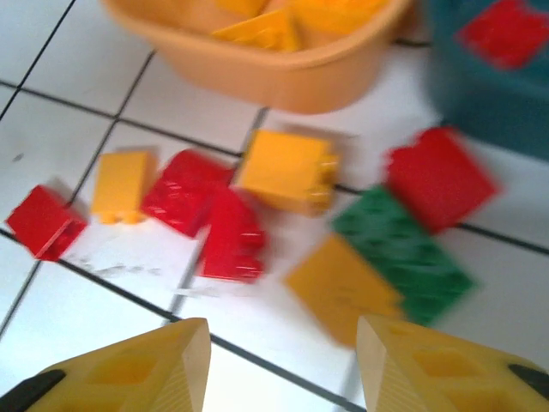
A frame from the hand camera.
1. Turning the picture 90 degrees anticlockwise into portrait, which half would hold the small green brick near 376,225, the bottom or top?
Top.
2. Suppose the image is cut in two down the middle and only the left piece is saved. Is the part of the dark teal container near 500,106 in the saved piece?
No.
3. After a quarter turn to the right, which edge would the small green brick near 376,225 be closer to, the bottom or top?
Bottom.
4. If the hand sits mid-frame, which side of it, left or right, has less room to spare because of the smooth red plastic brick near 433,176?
Right.
